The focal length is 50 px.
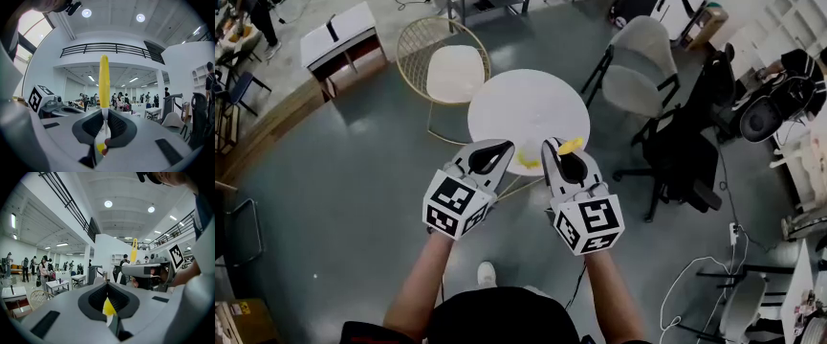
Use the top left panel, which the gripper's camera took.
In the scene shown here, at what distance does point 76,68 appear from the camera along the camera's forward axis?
8.584ft

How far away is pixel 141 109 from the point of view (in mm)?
3961

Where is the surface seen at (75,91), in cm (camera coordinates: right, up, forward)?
(-299.7, -63.1, 431.4)

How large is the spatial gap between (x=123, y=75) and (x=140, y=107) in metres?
3.449

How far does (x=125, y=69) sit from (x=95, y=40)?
8.202 feet

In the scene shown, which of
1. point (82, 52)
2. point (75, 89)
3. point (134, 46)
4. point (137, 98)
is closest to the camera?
point (82, 52)

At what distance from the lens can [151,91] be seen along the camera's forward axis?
5228 mm

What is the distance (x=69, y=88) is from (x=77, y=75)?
1214 mm

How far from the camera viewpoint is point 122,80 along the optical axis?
4.853 m

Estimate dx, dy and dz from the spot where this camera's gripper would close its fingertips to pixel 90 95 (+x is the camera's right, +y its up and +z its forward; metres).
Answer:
(-1.898, -1.152, 5.365)

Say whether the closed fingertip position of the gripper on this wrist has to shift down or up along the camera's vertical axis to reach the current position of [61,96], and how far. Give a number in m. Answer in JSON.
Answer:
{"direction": "down", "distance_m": 0.642}

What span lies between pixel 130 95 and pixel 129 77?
250.6 cm

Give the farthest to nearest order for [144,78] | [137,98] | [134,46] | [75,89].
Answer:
[137,98] > [75,89] > [144,78] > [134,46]

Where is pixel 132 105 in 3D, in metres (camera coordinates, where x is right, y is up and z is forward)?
(2.268, -1.776, 4.019)

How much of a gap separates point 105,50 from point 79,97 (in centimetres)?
522.0

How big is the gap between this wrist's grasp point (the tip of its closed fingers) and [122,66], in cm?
270.6

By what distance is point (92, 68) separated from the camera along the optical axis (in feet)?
8.370

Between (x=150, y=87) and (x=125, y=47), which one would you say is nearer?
(x=125, y=47)

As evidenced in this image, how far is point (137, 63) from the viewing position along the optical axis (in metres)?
1.785

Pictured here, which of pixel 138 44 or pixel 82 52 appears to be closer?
pixel 82 52

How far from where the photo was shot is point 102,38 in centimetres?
240.1

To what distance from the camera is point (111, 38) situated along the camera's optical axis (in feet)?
7.888

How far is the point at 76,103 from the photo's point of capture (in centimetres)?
416.1

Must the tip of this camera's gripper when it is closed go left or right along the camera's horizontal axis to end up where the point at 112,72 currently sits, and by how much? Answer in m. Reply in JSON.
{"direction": "right", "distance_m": 0.352}

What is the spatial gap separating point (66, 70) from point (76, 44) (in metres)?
1.793

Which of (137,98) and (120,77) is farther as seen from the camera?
(137,98)

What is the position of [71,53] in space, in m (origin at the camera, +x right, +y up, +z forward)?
(-1.867, 1.671, 2.058)
